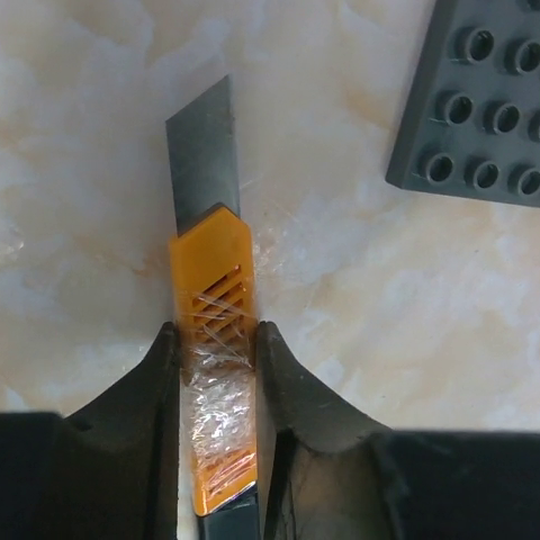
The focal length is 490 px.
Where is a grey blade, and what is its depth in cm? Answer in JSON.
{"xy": [201, 158], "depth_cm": 13.2}
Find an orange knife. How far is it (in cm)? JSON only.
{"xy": [216, 281], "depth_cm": 13.3}
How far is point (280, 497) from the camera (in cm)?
8.7
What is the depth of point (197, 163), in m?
0.133
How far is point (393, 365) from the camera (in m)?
0.178
